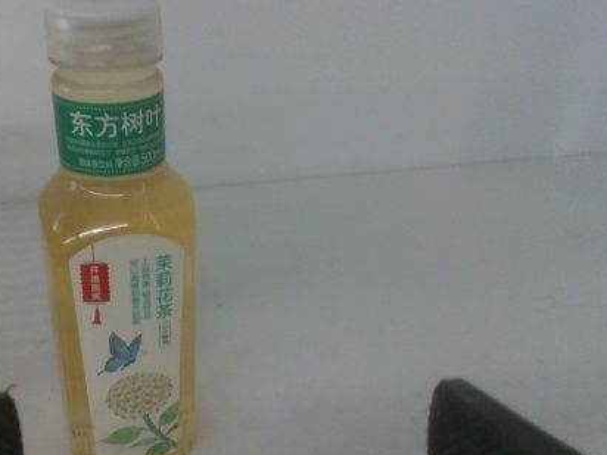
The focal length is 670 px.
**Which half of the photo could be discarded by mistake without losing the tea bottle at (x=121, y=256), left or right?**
right

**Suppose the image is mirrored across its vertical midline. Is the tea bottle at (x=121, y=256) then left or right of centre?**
right

